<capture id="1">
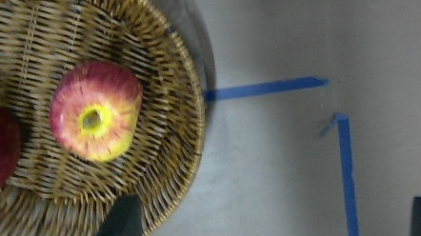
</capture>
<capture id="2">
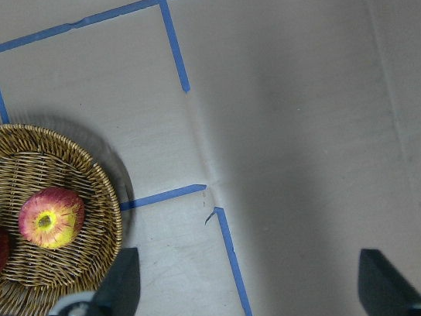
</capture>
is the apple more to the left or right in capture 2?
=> left
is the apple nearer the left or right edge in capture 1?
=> left
